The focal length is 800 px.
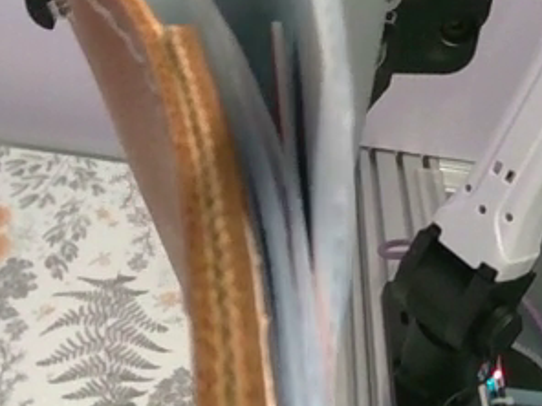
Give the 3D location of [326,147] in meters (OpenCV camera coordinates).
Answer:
(0.006, -0.006, 0.088)

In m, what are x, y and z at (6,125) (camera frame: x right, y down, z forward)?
(-0.292, -0.086, 0.870)

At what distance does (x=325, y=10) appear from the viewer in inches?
3.58

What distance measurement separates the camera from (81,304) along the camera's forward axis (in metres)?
0.66

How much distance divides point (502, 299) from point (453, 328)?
0.04 metres

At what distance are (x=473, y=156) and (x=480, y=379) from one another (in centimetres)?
33.4

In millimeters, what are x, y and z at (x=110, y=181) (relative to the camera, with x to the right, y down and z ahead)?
(-159, -21, 785)

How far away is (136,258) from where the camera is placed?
0.71 m

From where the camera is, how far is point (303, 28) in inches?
3.61

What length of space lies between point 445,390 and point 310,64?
554 mm

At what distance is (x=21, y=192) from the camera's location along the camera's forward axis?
75.3 centimetres

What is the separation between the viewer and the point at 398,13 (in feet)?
0.53

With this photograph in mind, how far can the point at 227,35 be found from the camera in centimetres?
9.0

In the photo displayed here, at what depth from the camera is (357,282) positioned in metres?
0.72

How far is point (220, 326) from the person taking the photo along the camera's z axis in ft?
0.24
